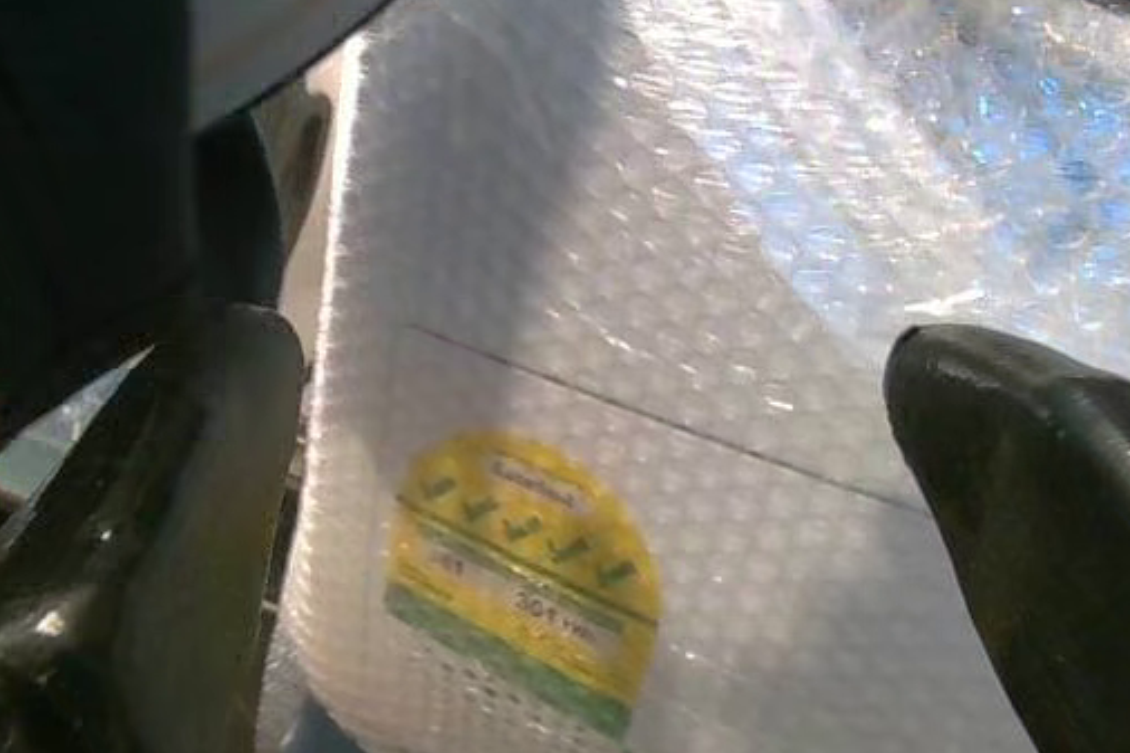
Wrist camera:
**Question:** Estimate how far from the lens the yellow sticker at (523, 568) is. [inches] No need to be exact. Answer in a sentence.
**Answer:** The yellow sticker at (523, 568) lies at roughly 10 in from the camera.

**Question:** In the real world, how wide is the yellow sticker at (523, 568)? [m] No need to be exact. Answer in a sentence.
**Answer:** The span of the yellow sticker at (523, 568) from edge to edge is 0.08 m.

